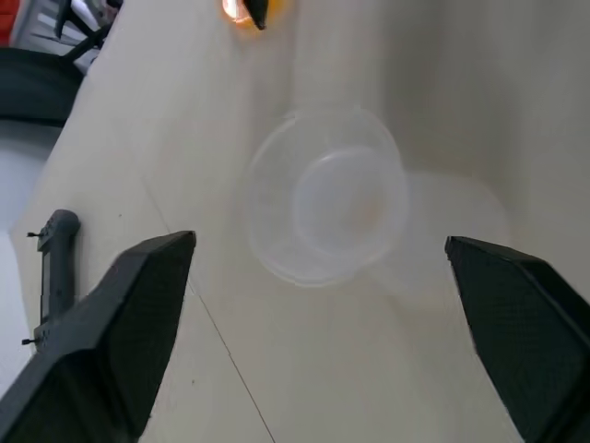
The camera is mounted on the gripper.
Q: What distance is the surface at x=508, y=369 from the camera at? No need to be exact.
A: Estimated at 72mm.
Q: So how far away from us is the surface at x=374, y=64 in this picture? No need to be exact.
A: It's roughly 289mm from the lens.
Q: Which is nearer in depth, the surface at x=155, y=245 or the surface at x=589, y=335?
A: The surface at x=589, y=335, by the look of it.
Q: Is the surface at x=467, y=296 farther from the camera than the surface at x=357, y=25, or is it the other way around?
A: I think the surface at x=357, y=25.
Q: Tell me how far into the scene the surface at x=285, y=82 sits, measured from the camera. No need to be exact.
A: It's about 344mm away.
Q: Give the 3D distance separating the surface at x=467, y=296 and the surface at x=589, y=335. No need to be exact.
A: About 33mm, straight-line.
